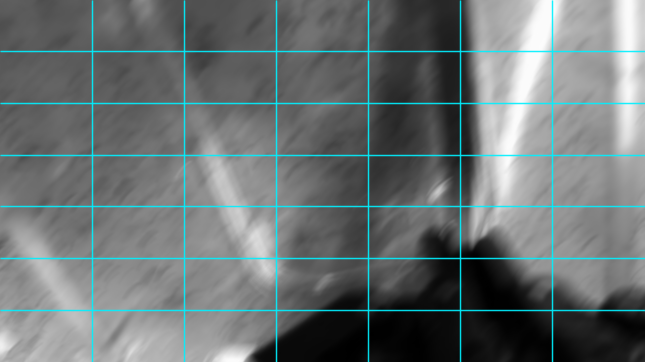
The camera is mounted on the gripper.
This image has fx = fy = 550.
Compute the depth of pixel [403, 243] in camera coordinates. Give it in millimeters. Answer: 215mm.
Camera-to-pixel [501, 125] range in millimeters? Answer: 191mm.
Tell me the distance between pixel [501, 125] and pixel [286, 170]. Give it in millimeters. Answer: 78mm.
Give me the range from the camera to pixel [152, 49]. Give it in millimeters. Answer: 183mm.
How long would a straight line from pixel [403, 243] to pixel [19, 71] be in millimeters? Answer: 144mm.
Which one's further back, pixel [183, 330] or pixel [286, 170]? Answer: Pixel [183, 330].
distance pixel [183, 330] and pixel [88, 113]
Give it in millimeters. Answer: 100mm.
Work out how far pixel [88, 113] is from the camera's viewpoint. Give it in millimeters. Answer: 193mm.
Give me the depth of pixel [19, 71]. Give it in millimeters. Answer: 187mm.
